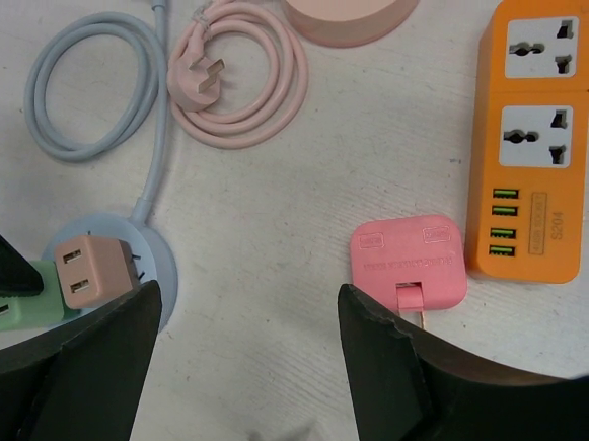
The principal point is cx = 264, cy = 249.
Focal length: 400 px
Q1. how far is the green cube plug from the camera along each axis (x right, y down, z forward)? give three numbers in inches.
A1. (-5.4, 1.5, 9.6)

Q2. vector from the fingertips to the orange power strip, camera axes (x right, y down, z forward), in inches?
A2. (5.9, -3.4, 2.5)

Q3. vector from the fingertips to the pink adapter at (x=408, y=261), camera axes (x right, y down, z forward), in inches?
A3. (3.6, -0.4, 3.4)

